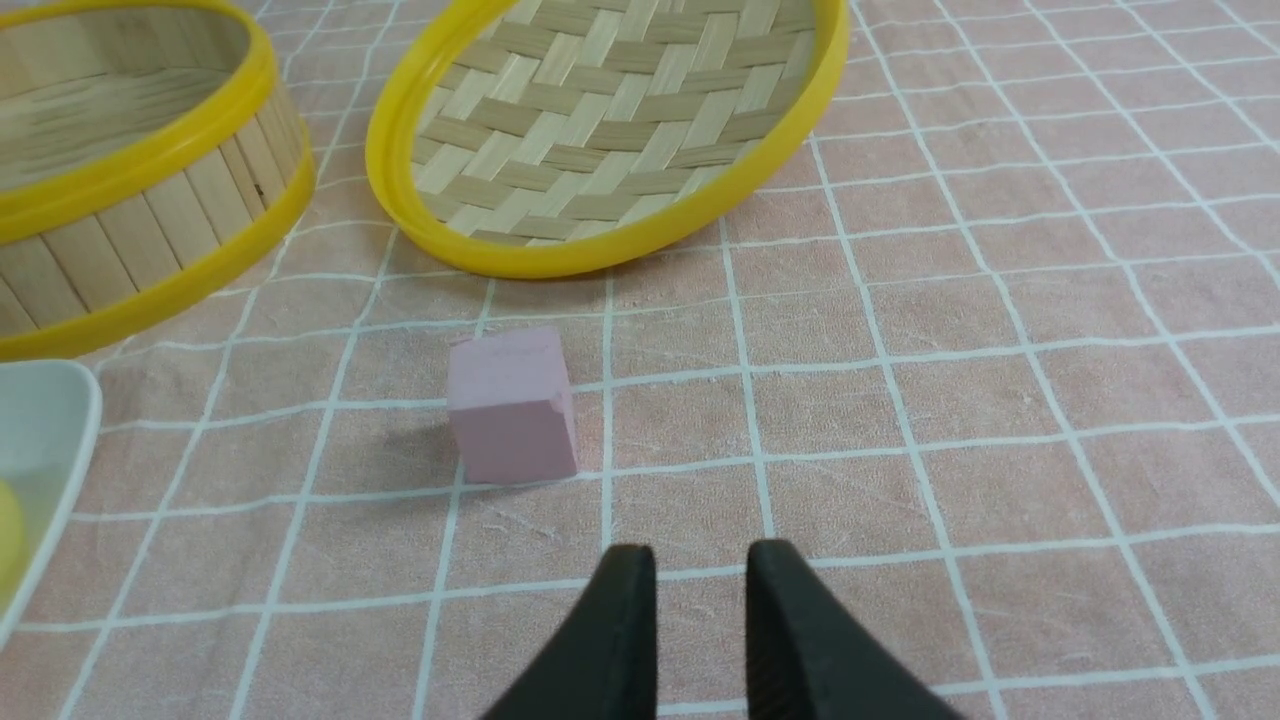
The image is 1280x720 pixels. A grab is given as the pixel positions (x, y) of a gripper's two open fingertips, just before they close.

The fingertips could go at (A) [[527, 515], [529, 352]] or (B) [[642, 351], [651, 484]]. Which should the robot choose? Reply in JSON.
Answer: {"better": "A", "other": "misses"}

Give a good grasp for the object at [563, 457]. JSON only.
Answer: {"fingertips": [[434, 438], [608, 416]]}

